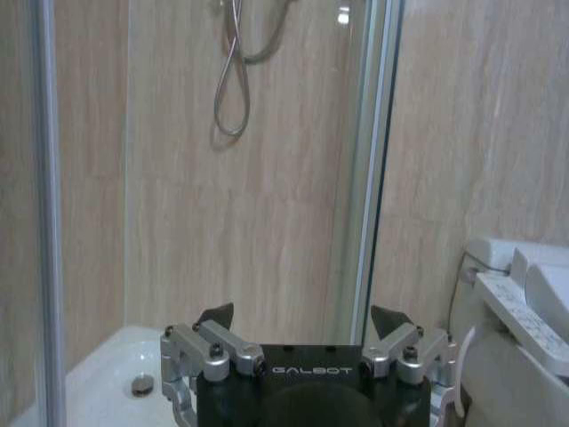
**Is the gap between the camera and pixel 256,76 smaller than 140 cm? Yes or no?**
Yes

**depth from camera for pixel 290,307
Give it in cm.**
107.0

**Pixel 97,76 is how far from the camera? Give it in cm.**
90.1

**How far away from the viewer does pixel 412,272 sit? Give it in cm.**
103.9

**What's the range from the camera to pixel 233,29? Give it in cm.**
100.5

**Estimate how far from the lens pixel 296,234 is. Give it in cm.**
104.6

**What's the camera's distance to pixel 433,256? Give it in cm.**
103.0

